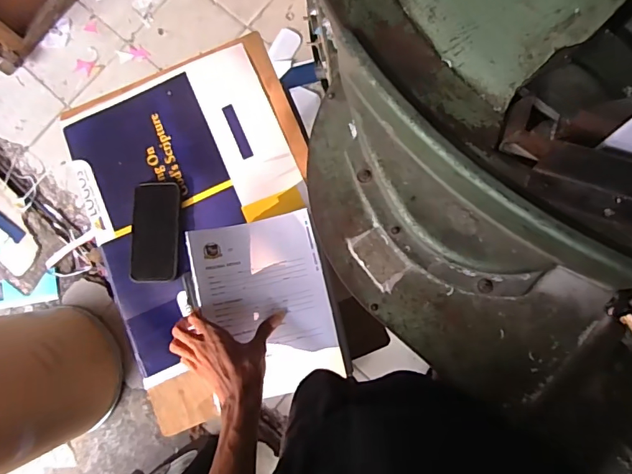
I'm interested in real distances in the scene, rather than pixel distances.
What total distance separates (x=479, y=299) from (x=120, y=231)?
622mm

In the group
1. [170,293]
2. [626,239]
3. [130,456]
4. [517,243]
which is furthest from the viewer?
[130,456]

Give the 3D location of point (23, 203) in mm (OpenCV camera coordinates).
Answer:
(-1031, -117, 1612)

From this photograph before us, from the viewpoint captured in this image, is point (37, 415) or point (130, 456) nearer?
point (37, 415)

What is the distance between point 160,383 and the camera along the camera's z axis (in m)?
0.753

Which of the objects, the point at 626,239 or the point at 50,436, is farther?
the point at 50,436

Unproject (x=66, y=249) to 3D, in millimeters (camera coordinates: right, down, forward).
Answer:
(-845, 41, 1553)

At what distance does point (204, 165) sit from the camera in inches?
32.30

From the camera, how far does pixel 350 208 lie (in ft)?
1.841

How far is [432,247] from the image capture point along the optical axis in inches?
20.83

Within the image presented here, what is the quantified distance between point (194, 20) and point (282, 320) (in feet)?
4.443

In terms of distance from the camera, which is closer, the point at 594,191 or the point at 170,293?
the point at 594,191

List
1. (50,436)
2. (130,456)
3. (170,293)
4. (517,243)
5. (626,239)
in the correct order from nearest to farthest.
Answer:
(626,239) < (517,243) < (170,293) < (50,436) < (130,456)

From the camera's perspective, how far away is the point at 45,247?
1566mm

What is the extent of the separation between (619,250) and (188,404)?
0.655 metres

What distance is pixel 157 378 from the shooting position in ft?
2.513

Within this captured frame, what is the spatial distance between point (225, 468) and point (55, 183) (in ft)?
4.724

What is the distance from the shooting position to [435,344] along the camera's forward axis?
1.736 feet

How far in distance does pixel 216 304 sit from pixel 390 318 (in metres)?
0.252

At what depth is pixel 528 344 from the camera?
51.5cm

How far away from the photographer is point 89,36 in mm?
1647

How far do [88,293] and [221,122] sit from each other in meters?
1.065

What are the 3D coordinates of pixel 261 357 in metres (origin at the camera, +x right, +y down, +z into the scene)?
(-0.070, 0.155, 0.589)
